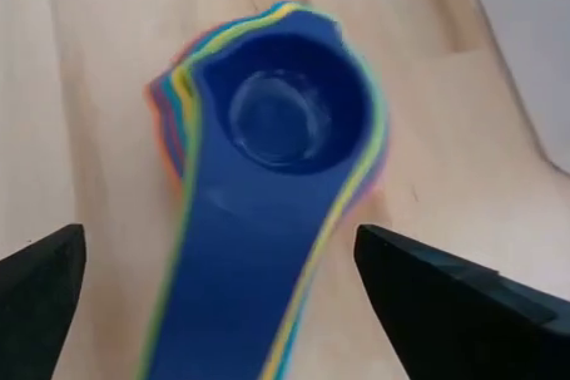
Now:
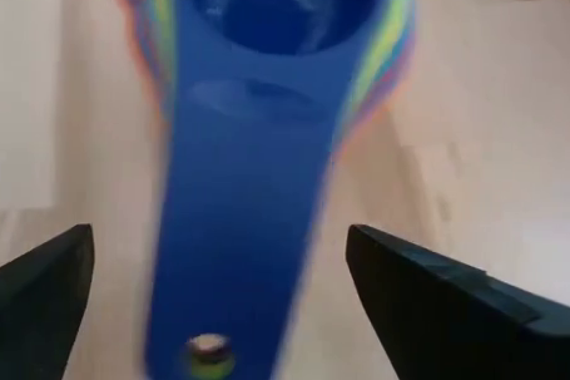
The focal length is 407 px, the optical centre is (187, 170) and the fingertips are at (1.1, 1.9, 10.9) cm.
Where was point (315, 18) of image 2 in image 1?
[315, 125]
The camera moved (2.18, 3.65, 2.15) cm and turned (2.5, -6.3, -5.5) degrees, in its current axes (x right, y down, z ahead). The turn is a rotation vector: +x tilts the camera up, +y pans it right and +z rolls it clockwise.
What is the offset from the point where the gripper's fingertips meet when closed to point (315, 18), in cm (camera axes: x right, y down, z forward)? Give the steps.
In image 1: (315, 125)
Lens distortion: small
With the camera's turn undone = (315, 125) rotated by (-2.5, 6.3, 5.5) degrees = (369, 157)
Parallax in y = 157 - 18 = 139 px
Pixels from centre = 157 - 170 = -13 px
Depth = (focal length * move down - pixels from centre * move ahead) / parallax = (407 * 3.65 - (-13) * 2.15) / 139 = (1485.55 - (-27.95)) / 139 = 1513.5 / 139 = 10.9 cm
Right of the camera = (x - centre x) * depth / focal length = (315 - 187) * 10.9 / 407 = 3.4 cm
Down from the camera = (y - centre y) * depth / focal length = (18 - 170) * 10.9 / 407 = -4.1 cm
From the fingertips = (right, down, depth) - fingertips = (3.4, -4.1, 10.9) - (1.1, 1.9, 10.9) = (2.3, -6.0, 0.0) cm
If I closed now, would that point be between the fingertips? no
